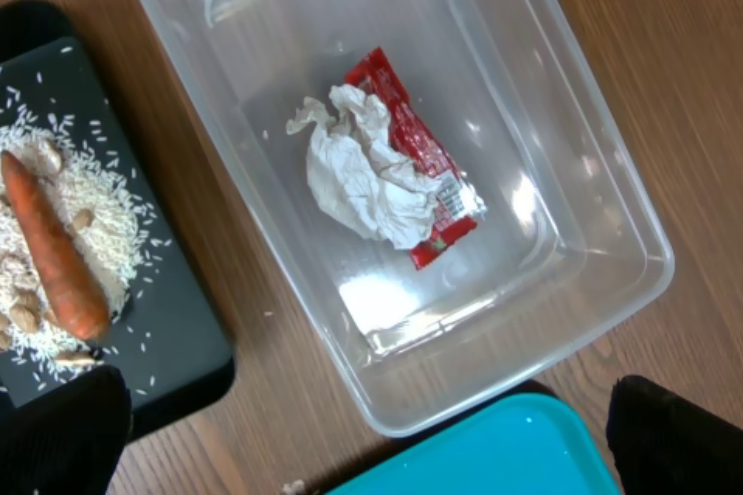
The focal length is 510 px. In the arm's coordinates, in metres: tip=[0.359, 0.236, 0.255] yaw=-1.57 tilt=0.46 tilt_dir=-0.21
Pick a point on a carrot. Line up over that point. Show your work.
Carrot: pixel (75, 292)
Where the gripper would land: (330, 260)
Error right in the picture ≈ -0.161 m
Error up in the picture ≈ -0.019 m
Picture right, in the arm's axes = (cos(yaw), sin(yaw)) = (cos(-1.57), sin(-1.57)) = (0.001, -1.000)
Picture up, in the arm's axes = (-sin(yaw), cos(yaw)) = (1.000, 0.001)
Move = error right × picture right + error up × picture up = -0.161 × (0.001, -1.000) + (-0.019) × (1.000, 0.001) = (-0.019, 0.161) m
New position = tip + move = (0.359, 0.236) + (-0.019, 0.161) = (0.340, 0.397) m
Distance to move = √((-0.019)² + 0.161²) = 0.162 m
Lined up already (within 0.02 m)? 0.162 ≥ 0.02, so no
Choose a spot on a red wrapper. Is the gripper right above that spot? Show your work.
Red wrapper: pixel (459, 208)
Where the gripper would land: (330, 260)
Error right in the picture ≈ 0.077 m
Error up in the picture ≈ 0.037 m
Picture right, in the arm's axes = (cos(yaw), sin(yaw)) = (cos(-1.57), sin(-1.57)) = (0.001, -1.000)
Picture up, in the arm's axes = (-sin(yaw), cos(yaw)) = (1.000, 0.001)
Move = error right × picture right + error up × picture up = 0.077 × (0.001, -1.000) + 0.037 × (1.000, 0.001) = (0.037, -0.077) m
New position = tip + move = (0.359, 0.236) + (0.037, -0.077) = (0.396, 0.159) m
Distance to move = √(0.037² + (-0.077)²) = 0.085 m
Lined up (within 0.02 m)? 0.085 ≥ 0.02, so no
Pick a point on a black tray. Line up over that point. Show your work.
Black tray: pixel (19, 39)
Where the gripper would land: (330, 260)
Error right in the picture ≈ -0.202 m
Error up in the picture ≈ 0.142 m
Picture right, in the arm's axes = (cos(yaw), sin(yaw)) = (cos(-1.57), sin(-1.57)) = (0.001, -1.000)
Picture up, in the arm's axes = (-sin(yaw), cos(yaw)) = (1.000, 0.001)
Move = error right × picture right + error up × picture up = -0.202 × (0.001, -1.000) + 0.142 × (1.000, 0.001) = (0.142, 0.202) m
New position = tip + move = (0.359, 0.236) + (0.142, 0.202) = (0.501, 0.438) m
Distance to move = √(0.142² + 0.202²) = 0.247 m
Lined up already (within 0.02 m)? 0.247 ≥ 0.02, so no
